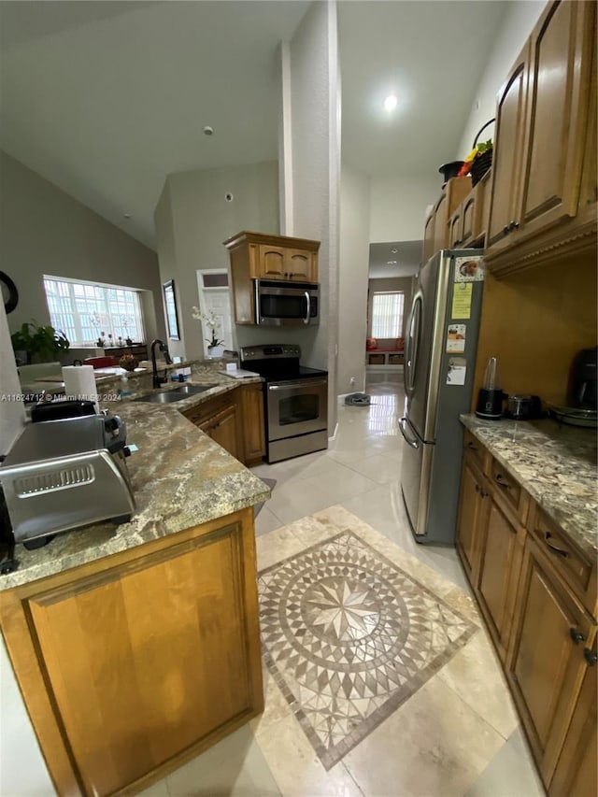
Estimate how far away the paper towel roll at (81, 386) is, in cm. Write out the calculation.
Endpoints: (88, 365), (95, 412)
Real span ≈ 25.2 cm
Apparent span = sqrt((95 - 88)^2 + (412 - 365)^2) = 48 px
Focal length ≈ 320 px
Distance from the camera = focal length * real span / apparent span = 320 * 25.2 / 48 = 168.0 cm
